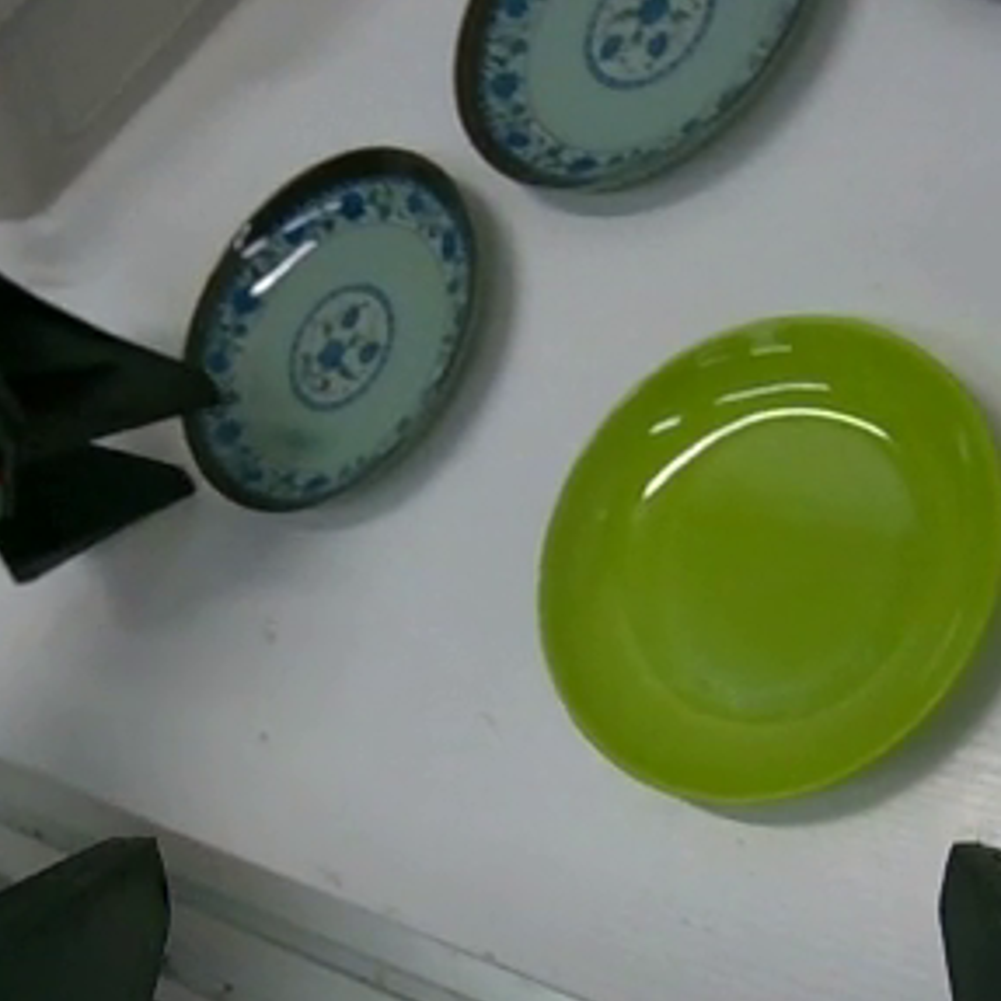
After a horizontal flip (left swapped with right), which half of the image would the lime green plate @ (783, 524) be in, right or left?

left

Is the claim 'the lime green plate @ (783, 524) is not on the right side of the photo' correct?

no

